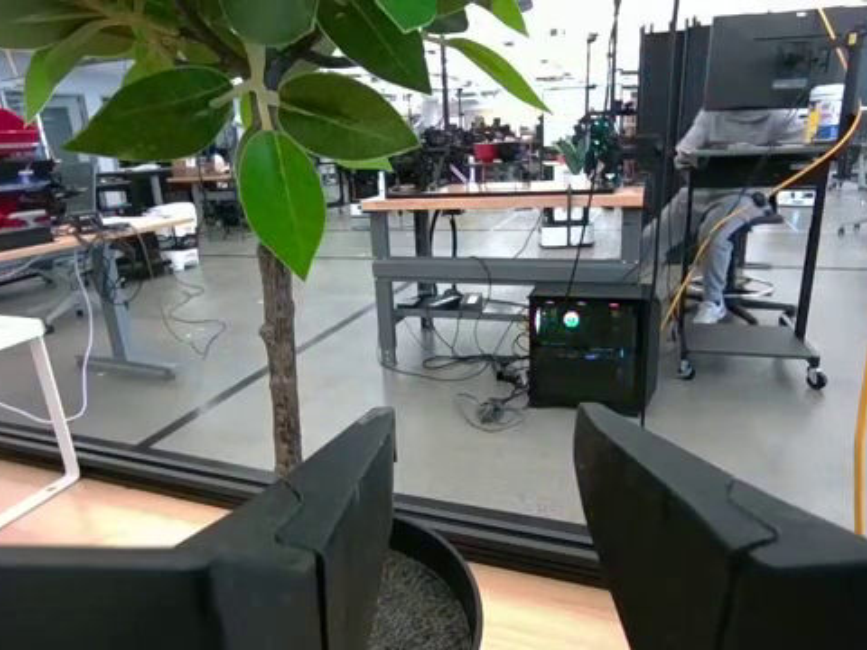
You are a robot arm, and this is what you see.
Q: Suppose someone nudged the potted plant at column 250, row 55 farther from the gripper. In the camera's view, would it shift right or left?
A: left
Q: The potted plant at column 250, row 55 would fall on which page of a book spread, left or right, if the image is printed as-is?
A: left
